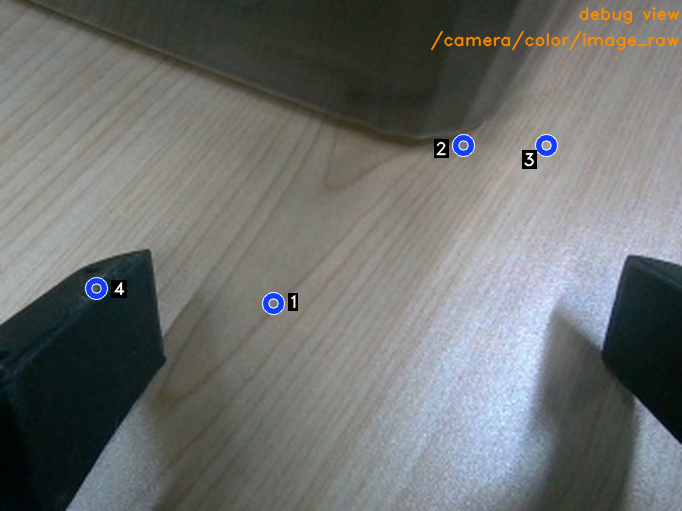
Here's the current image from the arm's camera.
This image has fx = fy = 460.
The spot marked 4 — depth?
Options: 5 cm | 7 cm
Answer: 7 cm
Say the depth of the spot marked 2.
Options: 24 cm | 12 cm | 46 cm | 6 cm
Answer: 12 cm
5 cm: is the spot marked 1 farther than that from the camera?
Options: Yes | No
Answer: Yes
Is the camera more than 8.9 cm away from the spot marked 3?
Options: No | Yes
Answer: Yes
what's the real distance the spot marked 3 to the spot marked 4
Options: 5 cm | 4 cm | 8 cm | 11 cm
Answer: 11 cm
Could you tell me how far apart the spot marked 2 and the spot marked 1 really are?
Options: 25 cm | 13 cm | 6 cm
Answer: 6 cm
